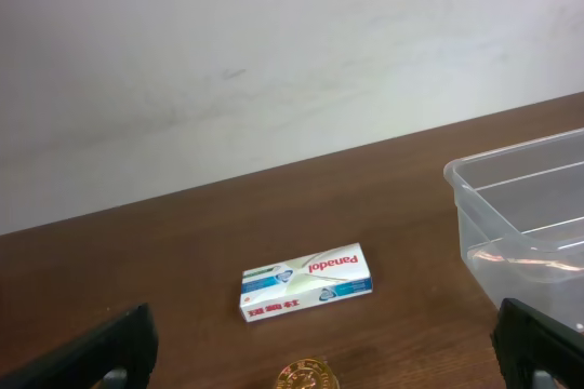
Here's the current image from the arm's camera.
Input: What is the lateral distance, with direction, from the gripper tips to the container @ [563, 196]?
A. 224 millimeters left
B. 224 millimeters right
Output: B
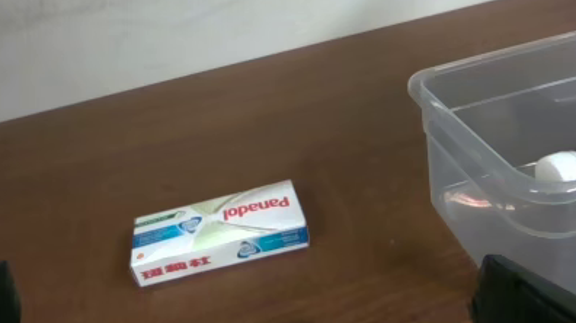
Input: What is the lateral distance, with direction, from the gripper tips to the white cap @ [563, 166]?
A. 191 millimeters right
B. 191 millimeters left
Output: A
